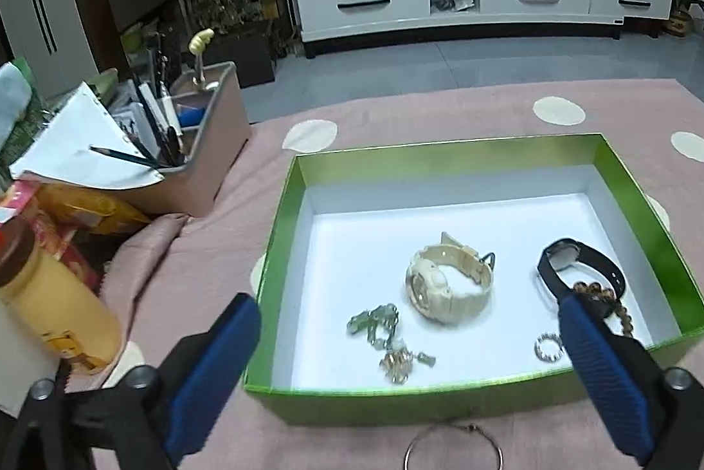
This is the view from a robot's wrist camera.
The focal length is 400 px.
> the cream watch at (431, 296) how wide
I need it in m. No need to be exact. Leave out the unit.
0.06
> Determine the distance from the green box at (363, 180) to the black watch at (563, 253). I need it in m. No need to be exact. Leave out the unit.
0.18
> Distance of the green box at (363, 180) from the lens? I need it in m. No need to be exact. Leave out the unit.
0.34
